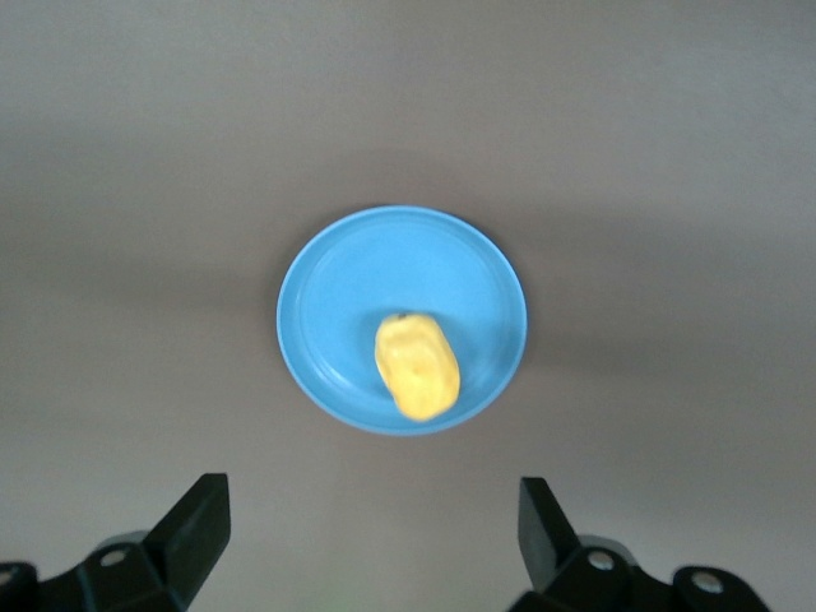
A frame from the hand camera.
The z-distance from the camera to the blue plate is 39.0 centimetres.
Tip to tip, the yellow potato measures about 8.5 centimetres.
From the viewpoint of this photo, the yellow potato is 37.3 centimetres away.
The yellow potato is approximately 5.7 centimetres in width.
